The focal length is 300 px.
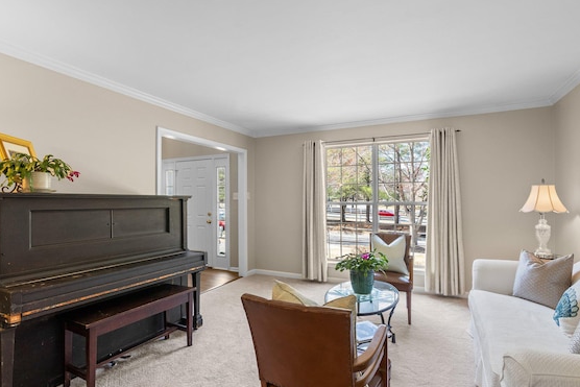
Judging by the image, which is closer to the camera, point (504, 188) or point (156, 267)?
point (156, 267)

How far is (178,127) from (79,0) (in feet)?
6.81

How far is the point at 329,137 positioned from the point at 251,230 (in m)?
2.07

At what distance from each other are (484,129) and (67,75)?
4.65m

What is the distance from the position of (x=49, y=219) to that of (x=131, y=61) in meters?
1.42

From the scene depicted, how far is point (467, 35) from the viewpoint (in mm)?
2195

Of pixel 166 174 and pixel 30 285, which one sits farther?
pixel 166 174

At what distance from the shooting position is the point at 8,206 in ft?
5.98

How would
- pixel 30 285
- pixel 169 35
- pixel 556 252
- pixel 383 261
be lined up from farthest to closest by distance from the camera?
pixel 556 252 → pixel 383 261 → pixel 169 35 → pixel 30 285

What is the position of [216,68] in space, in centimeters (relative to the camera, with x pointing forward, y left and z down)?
(272, 66, -111)

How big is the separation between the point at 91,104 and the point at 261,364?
2.79 m

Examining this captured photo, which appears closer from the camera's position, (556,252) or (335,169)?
(556,252)

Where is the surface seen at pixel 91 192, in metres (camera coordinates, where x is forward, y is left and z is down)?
(2.80, 1.84, -0.01)

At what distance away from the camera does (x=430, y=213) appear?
411 centimetres

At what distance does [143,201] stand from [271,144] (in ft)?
9.50

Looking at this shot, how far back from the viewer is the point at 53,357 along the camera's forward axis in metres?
2.10

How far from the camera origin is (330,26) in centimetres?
207

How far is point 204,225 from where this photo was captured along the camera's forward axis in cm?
567

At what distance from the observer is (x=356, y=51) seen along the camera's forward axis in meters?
2.42

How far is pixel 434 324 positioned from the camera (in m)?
3.12

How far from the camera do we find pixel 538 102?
3669 mm

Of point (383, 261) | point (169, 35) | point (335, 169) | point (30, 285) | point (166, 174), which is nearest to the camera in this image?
point (30, 285)

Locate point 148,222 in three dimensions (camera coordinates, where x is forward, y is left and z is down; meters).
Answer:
(2.74, 1.28, 0.27)
